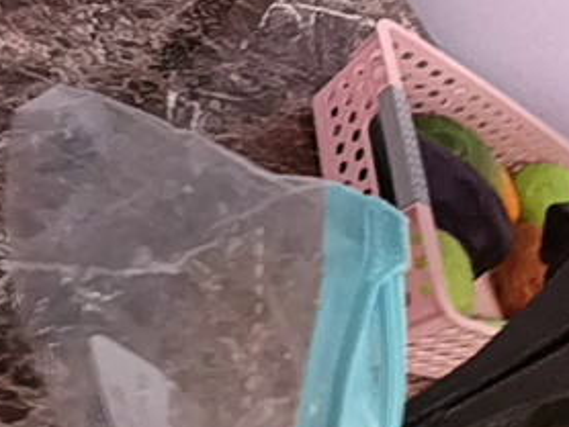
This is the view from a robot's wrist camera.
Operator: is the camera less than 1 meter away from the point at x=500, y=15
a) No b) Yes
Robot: b) Yes
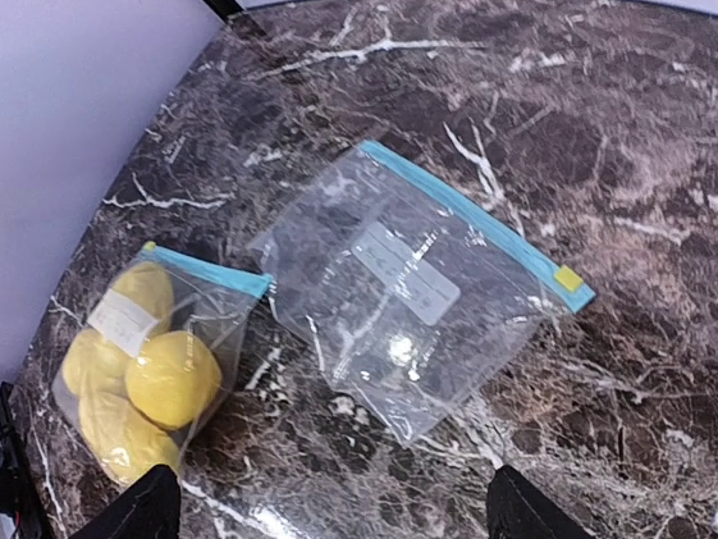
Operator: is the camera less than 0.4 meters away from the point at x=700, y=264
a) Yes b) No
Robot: a) Yes
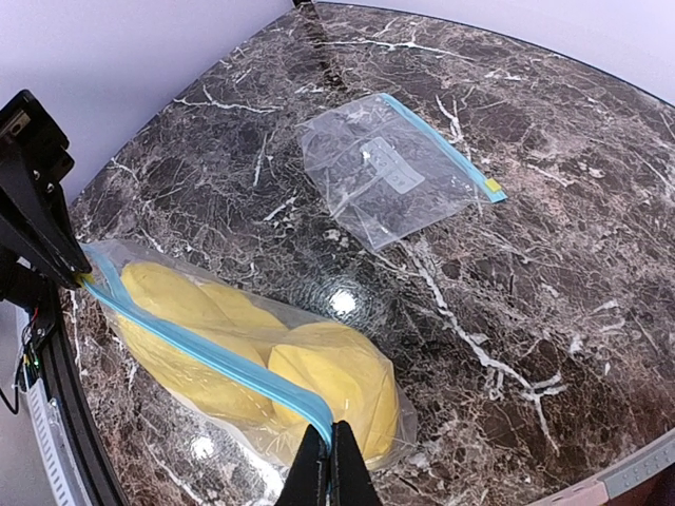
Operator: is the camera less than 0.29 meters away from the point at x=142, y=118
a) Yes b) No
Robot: b) No
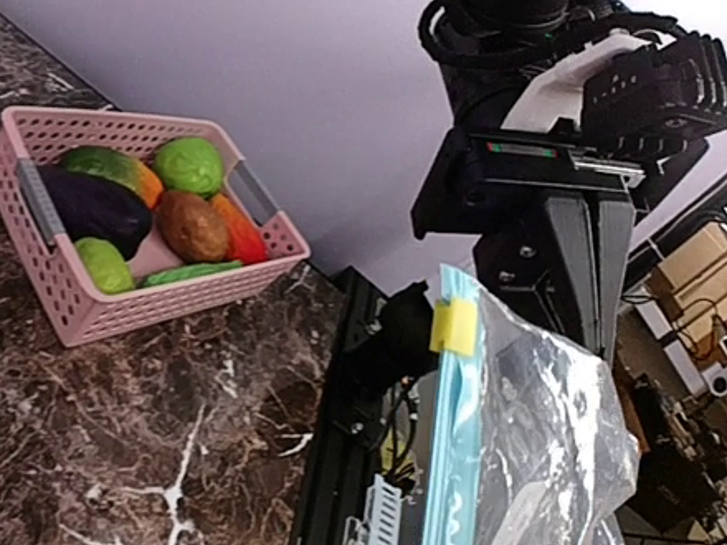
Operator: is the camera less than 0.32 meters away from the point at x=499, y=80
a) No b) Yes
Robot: b) Yes
